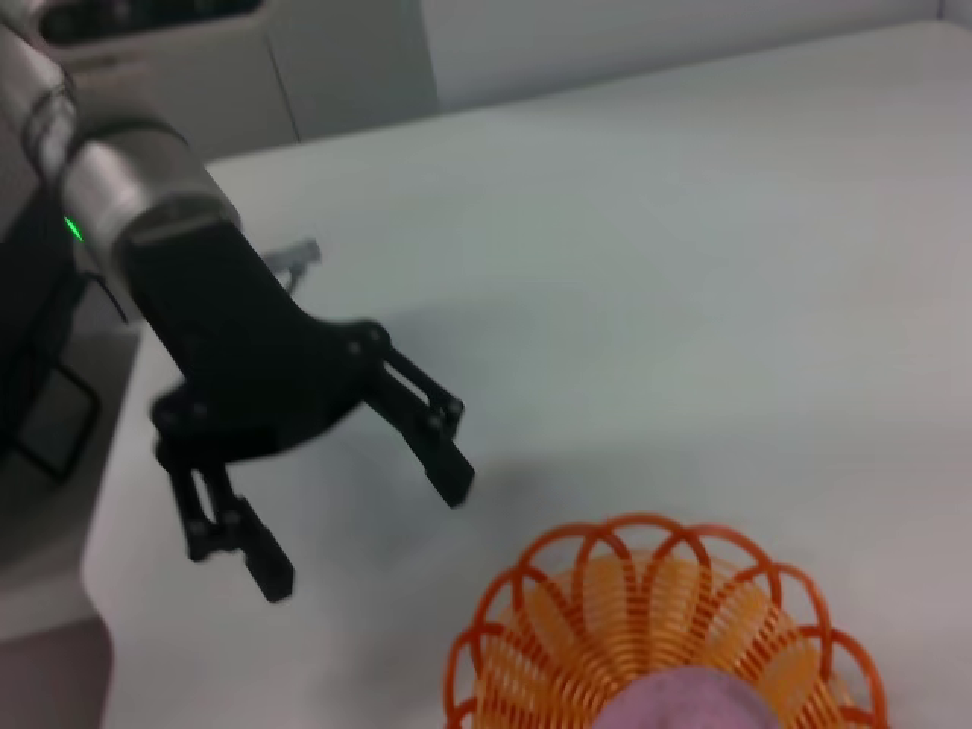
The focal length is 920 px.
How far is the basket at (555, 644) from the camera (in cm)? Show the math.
Real size: about 11.0 cm
Edge pixels: (473, 621), (829, 621)
Size in the image = 829 - 473 = 356 px
Depth = focal length * real size / size in the image = 920 * 11.0 / 356 = 28.4 cm
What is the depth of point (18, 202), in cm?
81.0
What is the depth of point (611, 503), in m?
0.383
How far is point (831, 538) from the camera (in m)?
0.353
